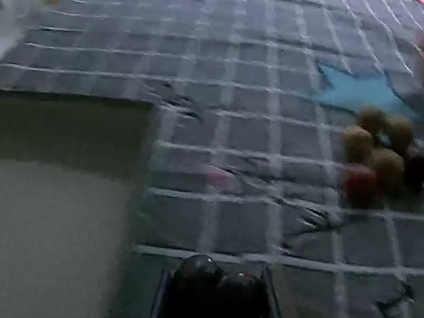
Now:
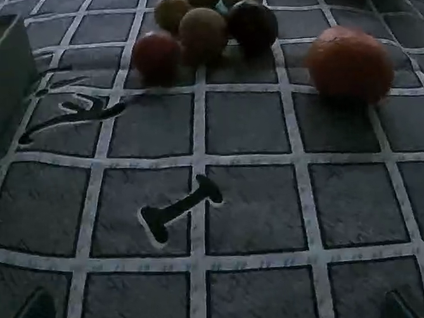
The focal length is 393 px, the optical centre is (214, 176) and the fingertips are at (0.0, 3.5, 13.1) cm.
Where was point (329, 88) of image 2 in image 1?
out of view
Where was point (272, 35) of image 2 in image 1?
out of view
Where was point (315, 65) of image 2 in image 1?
out of view
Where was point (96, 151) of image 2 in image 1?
[333, 258]
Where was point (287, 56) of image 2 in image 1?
out of view
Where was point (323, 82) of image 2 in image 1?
out of view
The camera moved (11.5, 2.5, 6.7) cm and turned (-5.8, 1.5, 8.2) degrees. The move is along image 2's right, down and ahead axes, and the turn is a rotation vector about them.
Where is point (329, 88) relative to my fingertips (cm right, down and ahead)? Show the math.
Same point in image 1: out of view, so can't triangulate
Depth ~ 16.0 cm
Right of the camera ~ 4.9 cm
Down from the camera ~ -3.8 cm
Offset = (right, down, depth) - fingertips = (4.9, -3.8, 16.0) - (0.0, 3.5, 13.1) = (4.9, -7.3, 2.9) cm
If I closed now, would that point be between the fingertips? no
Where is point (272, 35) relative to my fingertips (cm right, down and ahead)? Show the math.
Same point in image 1: out of view, so can't triangulate
Depth ~ 18.9 cm
Right of the camera ~ 2.9 cm
Down from the camera ~ -7.2 cm
Offset = (right, down, depth) - fingertips = (2.9, -7.2, 18.9) - (0.0, 3.5, 13.1) = (2.9, -10.7, 5.8) cm
If I closed now, would that point be between the fingertips? no
